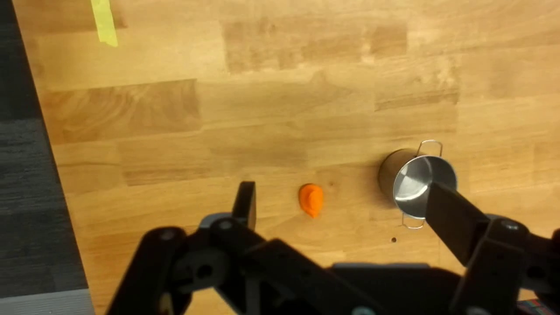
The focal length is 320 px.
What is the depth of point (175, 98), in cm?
47.8
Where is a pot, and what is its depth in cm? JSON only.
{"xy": [415, 183], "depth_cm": 52.2}
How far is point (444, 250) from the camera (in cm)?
55.8
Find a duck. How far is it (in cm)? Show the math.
Location: (311, 199)
Edge pixels: (310, 183), (310, 216)
Span in the image = 216 − 183 = 33 px
Real span ≈ 5.3 cm
Distance from the camera = focal length × real span / span in the image = 320 × 5.3 / 33 = 51.4 cm
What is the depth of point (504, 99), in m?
0.505
